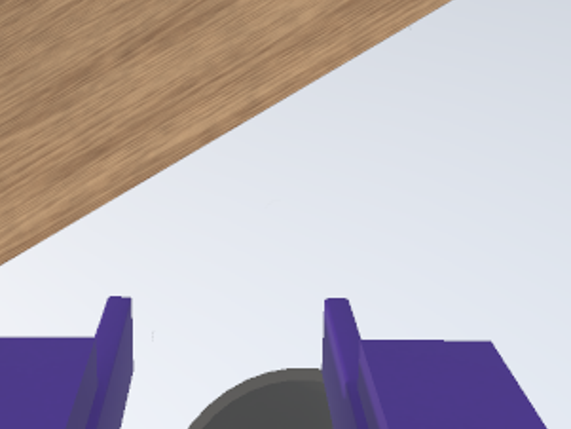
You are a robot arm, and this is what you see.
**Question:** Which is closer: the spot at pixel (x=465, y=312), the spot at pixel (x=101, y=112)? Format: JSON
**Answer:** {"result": "spot at pixel (x=465, y=312)"}

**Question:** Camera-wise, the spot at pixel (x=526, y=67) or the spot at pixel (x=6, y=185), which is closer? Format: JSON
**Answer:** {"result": "spot at pixel (x=526, y=67)"}

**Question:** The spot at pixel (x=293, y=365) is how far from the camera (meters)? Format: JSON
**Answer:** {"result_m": 0.308}

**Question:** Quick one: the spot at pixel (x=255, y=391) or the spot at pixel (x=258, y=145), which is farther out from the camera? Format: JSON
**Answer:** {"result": "spot at pixel (x=258, y=145)"}

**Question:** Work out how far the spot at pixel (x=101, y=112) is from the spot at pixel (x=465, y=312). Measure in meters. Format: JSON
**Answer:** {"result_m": 1.459}

